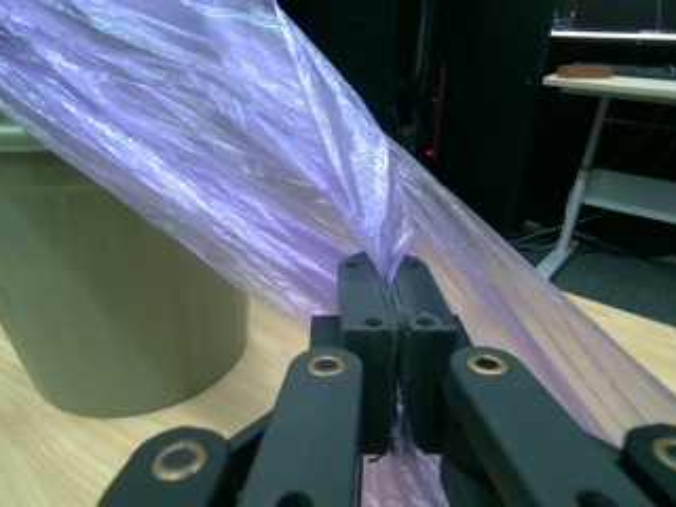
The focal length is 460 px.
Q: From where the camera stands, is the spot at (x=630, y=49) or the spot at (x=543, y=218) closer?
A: spot at (x=630, y=49)
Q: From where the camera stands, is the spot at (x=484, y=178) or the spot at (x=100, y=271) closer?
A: spot at (x=100, y=271)
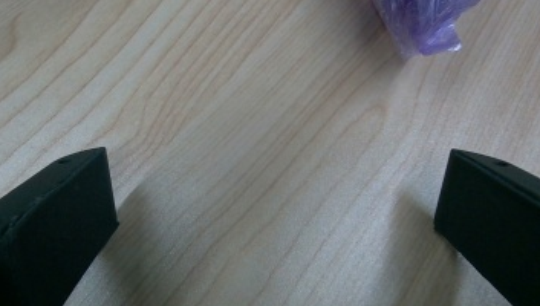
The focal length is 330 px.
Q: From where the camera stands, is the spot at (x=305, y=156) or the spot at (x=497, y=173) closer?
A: spot at (x=497, y=173)
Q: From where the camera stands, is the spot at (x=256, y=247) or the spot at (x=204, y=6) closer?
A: spot at (x=256, y=247)
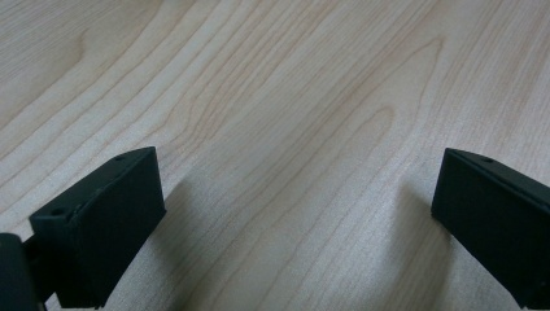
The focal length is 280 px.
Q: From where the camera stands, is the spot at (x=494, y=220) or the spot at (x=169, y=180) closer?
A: spot at (x=494, y=220)
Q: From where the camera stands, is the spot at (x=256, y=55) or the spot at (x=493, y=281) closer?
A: spot at (x=493, y=281)
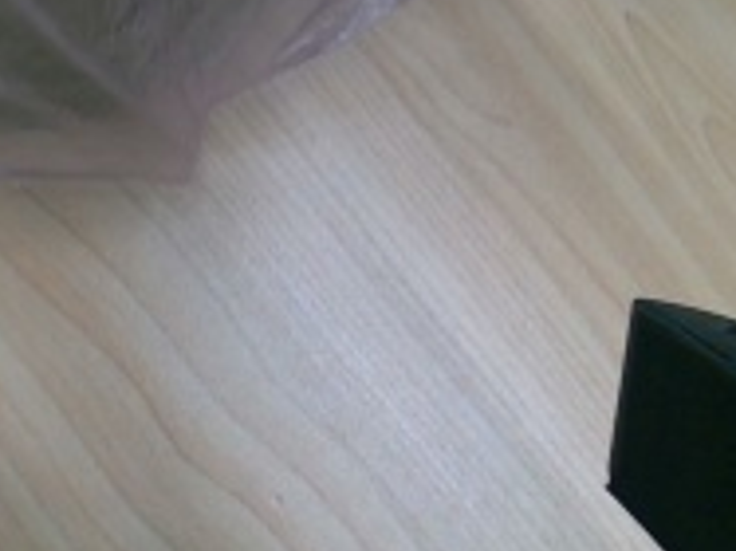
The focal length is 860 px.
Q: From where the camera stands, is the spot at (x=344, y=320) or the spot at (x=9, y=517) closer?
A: spot at (x=9, y=517)
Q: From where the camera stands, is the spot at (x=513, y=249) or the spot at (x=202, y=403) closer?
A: spot at (x=202, y=403)
